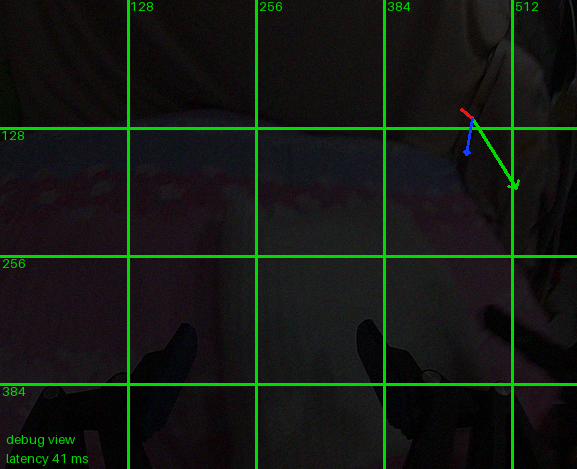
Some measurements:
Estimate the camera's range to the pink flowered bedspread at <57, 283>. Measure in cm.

20.0 cm

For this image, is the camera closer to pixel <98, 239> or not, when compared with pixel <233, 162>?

yes

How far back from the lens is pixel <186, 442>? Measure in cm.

14.3 cm

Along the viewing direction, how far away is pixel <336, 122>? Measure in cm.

62.5 cm

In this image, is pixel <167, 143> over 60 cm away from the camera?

no

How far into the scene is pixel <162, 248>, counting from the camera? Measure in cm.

26.9 cm

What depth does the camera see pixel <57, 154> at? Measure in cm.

35.1 cm

